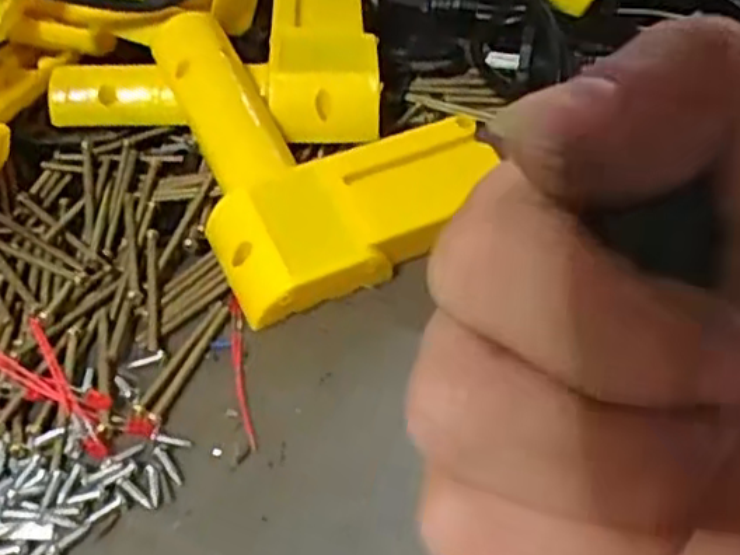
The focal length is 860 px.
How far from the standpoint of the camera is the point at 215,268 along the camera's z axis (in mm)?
331

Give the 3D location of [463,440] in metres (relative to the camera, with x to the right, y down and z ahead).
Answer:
(0.012, 0.022, 0.115)

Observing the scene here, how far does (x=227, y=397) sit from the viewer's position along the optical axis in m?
0.295

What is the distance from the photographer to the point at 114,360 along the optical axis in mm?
300

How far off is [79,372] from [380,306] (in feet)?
0.367

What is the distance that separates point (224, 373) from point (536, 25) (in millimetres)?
231

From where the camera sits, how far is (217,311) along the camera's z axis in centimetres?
32.2

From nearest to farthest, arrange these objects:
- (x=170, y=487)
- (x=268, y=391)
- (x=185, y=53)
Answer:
1. (x=170, y=487)
2. (x=268, y=391)
3. (x=185, y=53)

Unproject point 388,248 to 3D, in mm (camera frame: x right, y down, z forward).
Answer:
(7, -11, 323)

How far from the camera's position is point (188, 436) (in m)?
0.284

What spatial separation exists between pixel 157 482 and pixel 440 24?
0.279 metres

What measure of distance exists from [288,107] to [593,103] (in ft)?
0.892

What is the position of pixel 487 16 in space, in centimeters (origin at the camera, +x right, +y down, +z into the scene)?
(5.8, -13.0, 43.2)

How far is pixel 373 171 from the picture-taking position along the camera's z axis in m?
0.334

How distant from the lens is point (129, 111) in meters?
0.373

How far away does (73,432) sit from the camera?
0.279 meters

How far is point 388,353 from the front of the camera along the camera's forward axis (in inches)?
12.15

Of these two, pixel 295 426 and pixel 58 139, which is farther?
pixel 58 139

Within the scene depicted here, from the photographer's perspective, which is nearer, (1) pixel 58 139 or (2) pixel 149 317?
(2) pixel 149 317

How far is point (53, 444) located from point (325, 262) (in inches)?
4.36

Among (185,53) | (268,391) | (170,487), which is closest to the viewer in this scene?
(170,487)

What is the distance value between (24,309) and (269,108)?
0.421 feet
